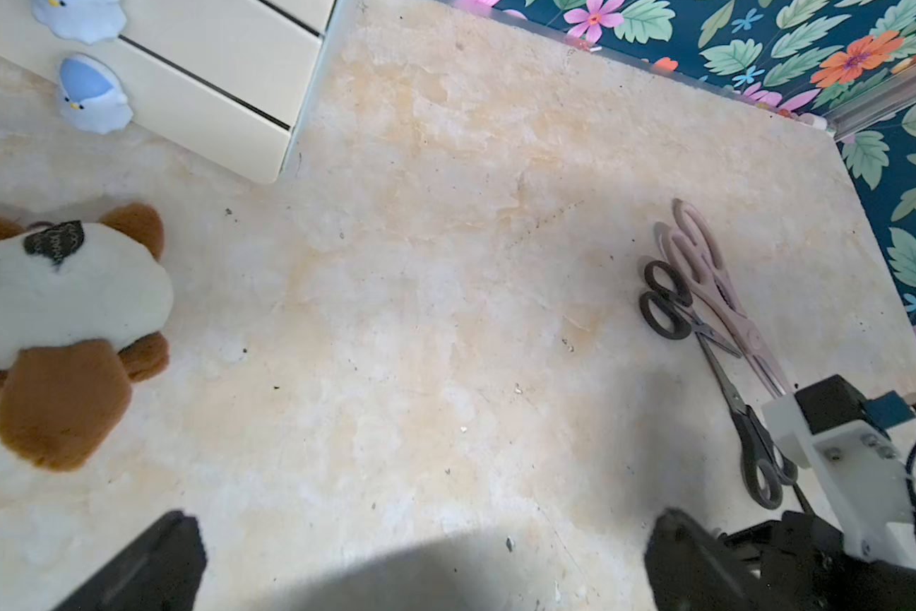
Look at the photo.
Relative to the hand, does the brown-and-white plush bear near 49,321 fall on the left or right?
left
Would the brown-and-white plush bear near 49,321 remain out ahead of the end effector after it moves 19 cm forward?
No.
